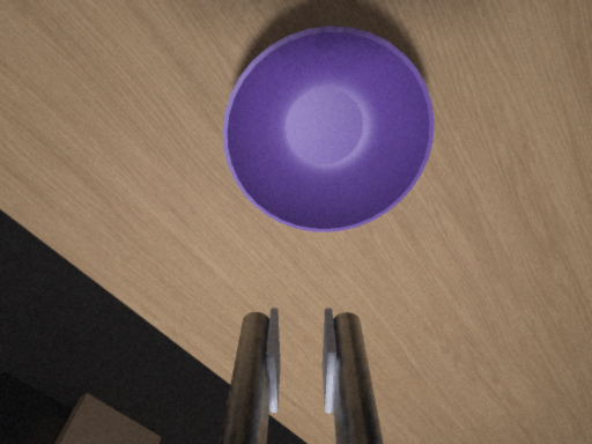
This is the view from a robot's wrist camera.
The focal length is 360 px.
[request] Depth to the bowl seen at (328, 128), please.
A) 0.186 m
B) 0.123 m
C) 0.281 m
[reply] C)
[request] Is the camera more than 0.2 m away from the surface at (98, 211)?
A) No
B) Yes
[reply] B)
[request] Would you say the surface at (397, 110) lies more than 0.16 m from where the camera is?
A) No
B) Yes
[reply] B)
